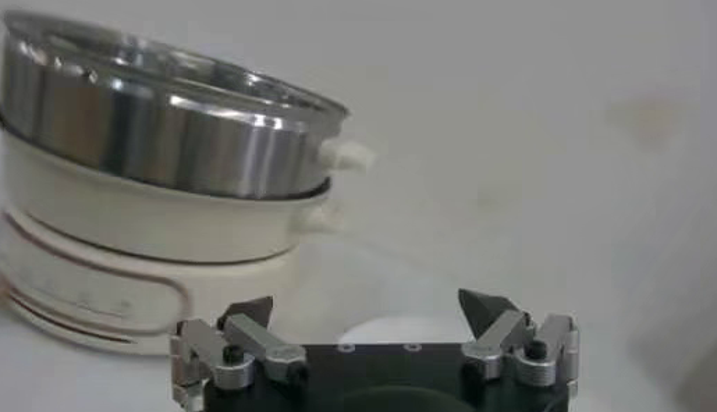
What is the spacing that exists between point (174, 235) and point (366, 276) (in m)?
0.419

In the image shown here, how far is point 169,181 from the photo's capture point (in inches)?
11.45

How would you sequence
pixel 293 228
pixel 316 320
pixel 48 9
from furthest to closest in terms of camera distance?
pixel 48 9 > pixel 316 320 > pixel 293 228

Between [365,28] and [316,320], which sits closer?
[316,320]

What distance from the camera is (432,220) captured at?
0.697 m

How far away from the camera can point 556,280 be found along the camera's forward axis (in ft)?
2.213

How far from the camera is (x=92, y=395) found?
0.300m

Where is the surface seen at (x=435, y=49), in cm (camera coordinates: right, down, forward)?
(11.0, -22.7, 66.1)

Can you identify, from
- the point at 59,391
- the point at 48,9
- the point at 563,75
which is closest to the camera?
the point at 59,391

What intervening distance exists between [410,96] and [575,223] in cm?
29.9

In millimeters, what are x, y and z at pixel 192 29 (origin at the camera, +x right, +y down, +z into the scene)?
(-267, -283, 722)

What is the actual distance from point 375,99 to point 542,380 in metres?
0.583

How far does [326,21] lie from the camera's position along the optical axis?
2.232ft

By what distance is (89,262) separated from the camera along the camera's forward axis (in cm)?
30.4

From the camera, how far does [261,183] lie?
31.9cm

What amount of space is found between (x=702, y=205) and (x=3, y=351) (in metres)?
0.776

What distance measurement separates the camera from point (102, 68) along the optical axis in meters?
0.265

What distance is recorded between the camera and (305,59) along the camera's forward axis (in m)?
0.700

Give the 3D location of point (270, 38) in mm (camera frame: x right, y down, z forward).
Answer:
(-137, -260, 702)

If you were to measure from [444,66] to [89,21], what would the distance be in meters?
0.601

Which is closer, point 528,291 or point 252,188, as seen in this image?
point 252,188

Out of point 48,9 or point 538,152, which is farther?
point 48,9

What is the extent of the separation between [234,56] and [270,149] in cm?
47.2
